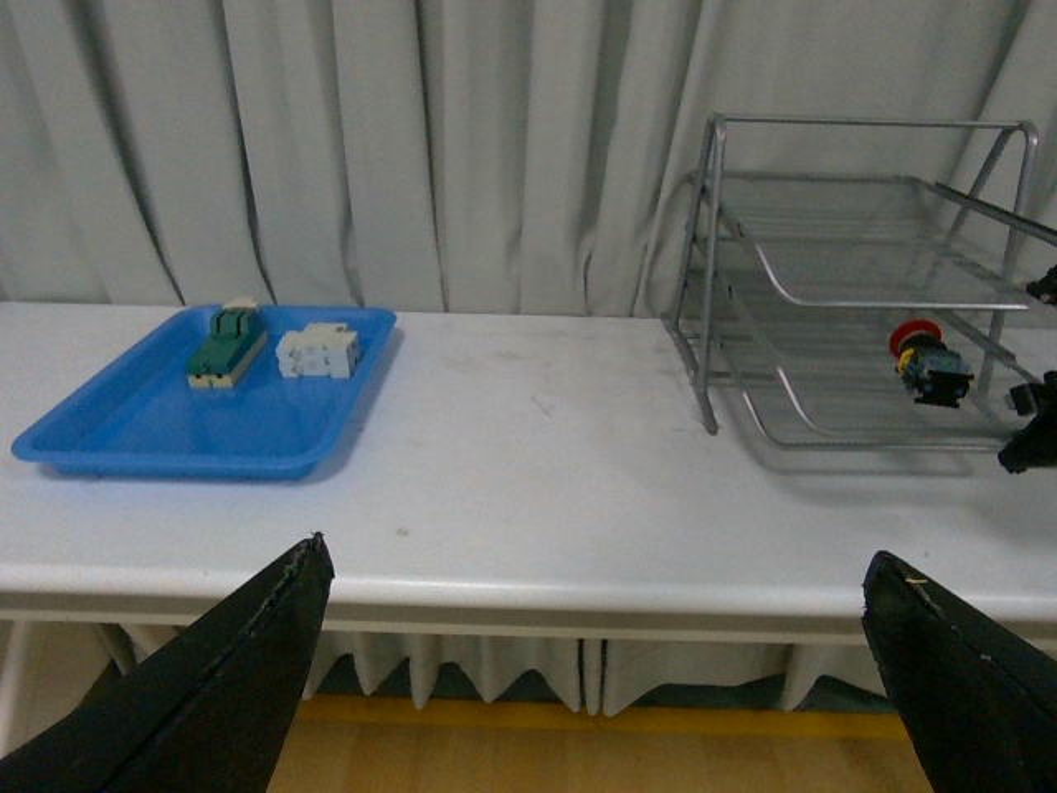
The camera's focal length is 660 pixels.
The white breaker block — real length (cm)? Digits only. 8.4
